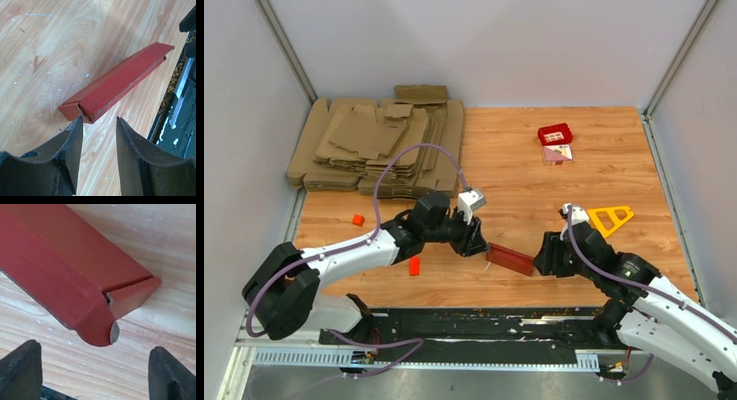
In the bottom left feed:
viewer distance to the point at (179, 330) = 24 cm
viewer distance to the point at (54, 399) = 29 cm
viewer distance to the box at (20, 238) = 17 cm
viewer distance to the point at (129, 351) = 25 cm
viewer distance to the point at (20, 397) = 11 cm
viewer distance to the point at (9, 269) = 16 cm
